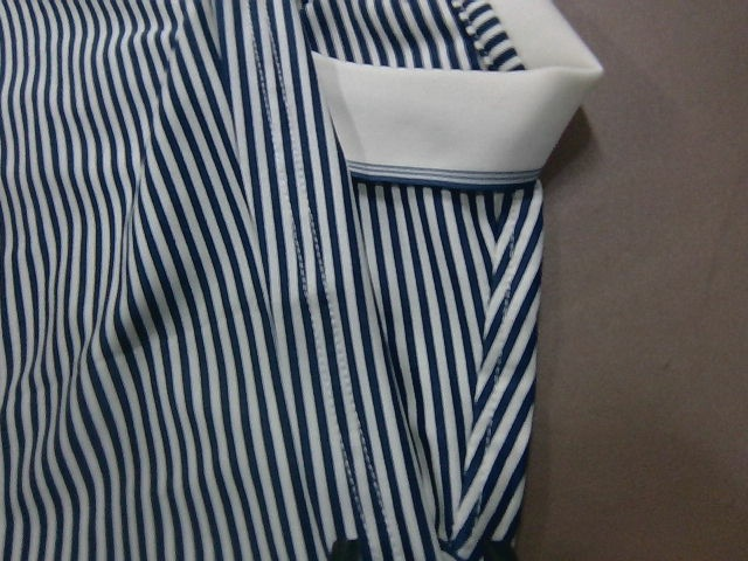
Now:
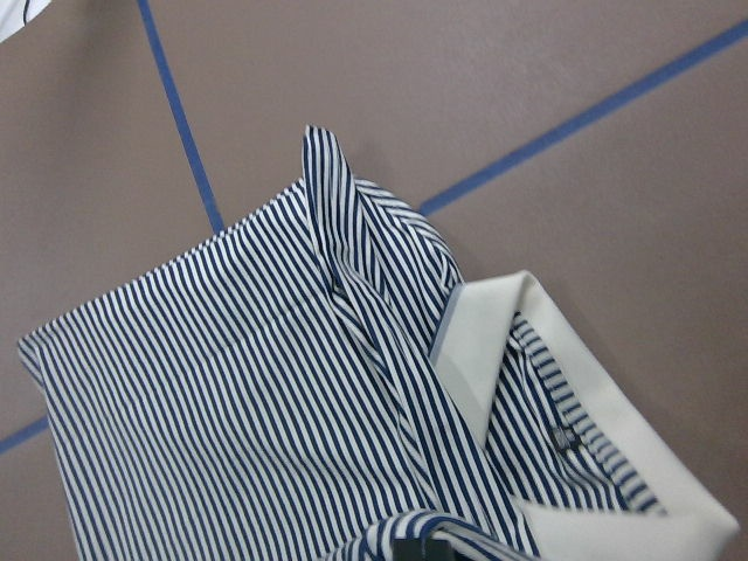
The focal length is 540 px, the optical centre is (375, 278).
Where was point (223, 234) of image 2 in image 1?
out of view
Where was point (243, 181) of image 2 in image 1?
out of view
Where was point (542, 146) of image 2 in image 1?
out of view
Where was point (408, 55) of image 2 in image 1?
out of view
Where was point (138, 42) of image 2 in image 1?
out of view
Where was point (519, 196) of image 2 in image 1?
out of view
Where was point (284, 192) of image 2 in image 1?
out of view
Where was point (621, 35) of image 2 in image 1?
out of view
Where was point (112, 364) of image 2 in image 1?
out of view
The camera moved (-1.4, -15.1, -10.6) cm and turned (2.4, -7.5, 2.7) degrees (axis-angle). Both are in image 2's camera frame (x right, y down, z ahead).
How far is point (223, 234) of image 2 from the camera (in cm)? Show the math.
Same point in image 1: out of view, so can't triangulate
Estimated depth ≈ 38.9 cm
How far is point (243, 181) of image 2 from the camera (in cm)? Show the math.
Same point in image 1: out of view, so can't triangulate
Estimated depth ≈ 39.9 cm
